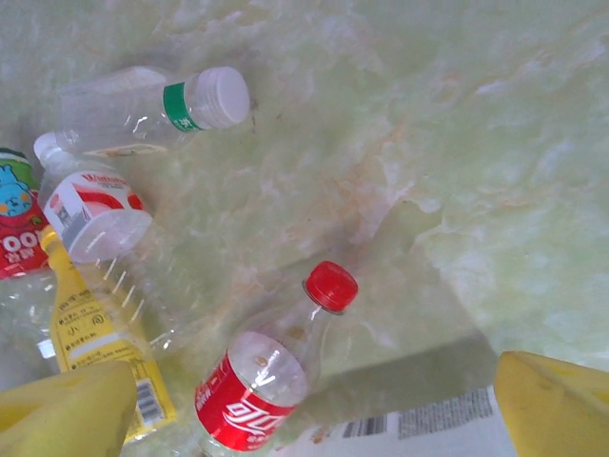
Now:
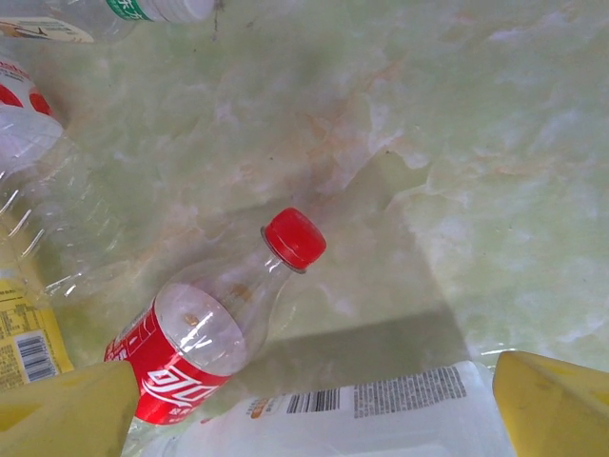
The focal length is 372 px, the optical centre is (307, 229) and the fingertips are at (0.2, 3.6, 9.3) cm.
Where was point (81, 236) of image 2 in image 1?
[171, 300]
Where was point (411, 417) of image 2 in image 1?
[446, 436]
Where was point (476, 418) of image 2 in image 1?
[500, 434]
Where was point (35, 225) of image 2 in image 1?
[139, 295]
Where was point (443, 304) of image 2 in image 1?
[476, 330]
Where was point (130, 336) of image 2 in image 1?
[212, 377]
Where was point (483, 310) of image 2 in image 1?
[515, 333]
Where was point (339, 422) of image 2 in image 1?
[385, 443]
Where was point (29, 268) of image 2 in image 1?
[137, 329]
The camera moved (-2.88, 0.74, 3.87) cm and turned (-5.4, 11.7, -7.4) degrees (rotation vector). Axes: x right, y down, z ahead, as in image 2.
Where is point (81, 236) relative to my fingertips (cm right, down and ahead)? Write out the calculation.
Same point in image 1: (171, 300)
Lens distortion: small
Corrected for the turn = (171, 300) rotated by (5.4, -11.7, 7.4) degrees = (72, 245)
Shift in x = 72 - 81 = -9 px, too small to triangulate
Depth by eye: about 26.1 cm
Right of the camera = (x - centre x) * depth / focal length = (81 - 307) * 26.1 / 372 = -15.9 cm
Down from the camera = (y - centre y) * depth / focal length = (236 - 229) * 26.1 / 372 = 0.5 cm
From the fingertips = (right, down, depth) - fingertips = (-15.9, 0.5, 26.1) - (0.2, 3.6, 9.3) = (-16.1, -3.1, 16.8) cm
Between the fingers? no
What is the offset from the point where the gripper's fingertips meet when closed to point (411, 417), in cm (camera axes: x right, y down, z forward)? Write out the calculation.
Same point in image 1: (446, 436)
Lens distortion: small
Corrected for the turn = (446, 436) rotated by (5.4, -11.7, 7.4) degrees = (338, 394)
Shift in x = 338 - 411 = -73 px
Pixels from centre = 338 - 307 = 31 px
Depth = (focal length * move right - pixels from centre * move ahead) / shift = (372 * (-2.88) - 31 * 3.87) / (-73) = (-1071.36 - 119.97) / (-73) = -1191.33 / (-73) = 16.3 cm
Right of the camera = (x - centre x) * depth / focal length = (411 - 307) * 16.3 / 372 = 4.6 cm
Down from the camera = (y - centre y) * depth / focal length = (417 - 229) * 16.3 / 372 = 8.2 cm
From the fingertips = (right, down, depth) - fingertips = (4.6, 8.2, 16.3) - (0.2, 3.6, 9.3) = (4.4, 4.6, 7.0) cm
Between the fingers? no
